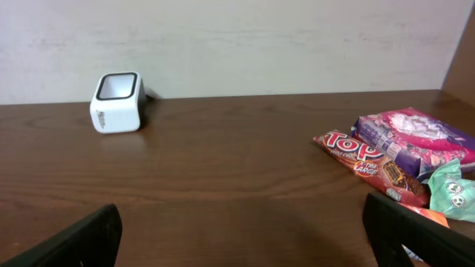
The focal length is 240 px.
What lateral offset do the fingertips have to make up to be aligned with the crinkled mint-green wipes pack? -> Right 9.6 inches
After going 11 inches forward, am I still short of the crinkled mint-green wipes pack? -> No
